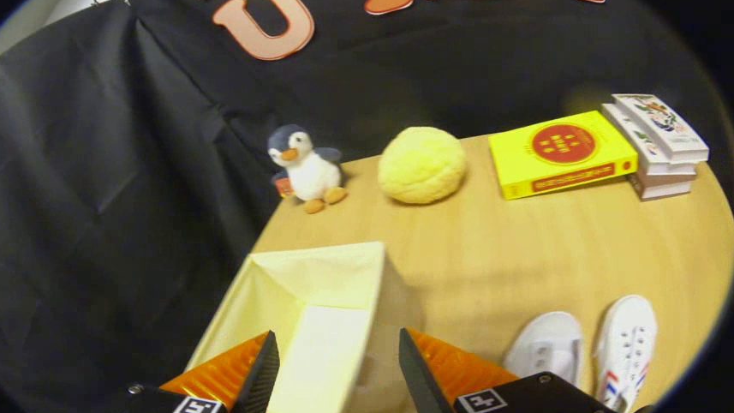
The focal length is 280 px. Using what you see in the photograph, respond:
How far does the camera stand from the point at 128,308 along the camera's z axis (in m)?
0.56

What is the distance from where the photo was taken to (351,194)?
641mm

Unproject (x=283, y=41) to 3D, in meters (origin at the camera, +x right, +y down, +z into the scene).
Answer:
(-0.211, -0.526, 0.623)

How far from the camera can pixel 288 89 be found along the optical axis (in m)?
0.76

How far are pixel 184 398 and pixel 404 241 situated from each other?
1.429 feet

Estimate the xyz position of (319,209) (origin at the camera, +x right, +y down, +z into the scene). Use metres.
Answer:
(-0.110, 0.008, 0.640)

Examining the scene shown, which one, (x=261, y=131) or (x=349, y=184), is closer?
(x=349, y=184)

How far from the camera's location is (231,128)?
2.949ft

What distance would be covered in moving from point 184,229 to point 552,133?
106.2 cm

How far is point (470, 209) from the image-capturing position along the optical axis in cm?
46.6

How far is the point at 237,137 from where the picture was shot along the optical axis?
3.038 ft

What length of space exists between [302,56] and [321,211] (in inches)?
19.21

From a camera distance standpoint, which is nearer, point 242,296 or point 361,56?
point 242,296

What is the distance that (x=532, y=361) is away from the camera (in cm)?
22.8

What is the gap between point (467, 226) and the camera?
44.1cm

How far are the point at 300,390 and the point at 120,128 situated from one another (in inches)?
37.89

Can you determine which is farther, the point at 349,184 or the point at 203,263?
the point at 203,263
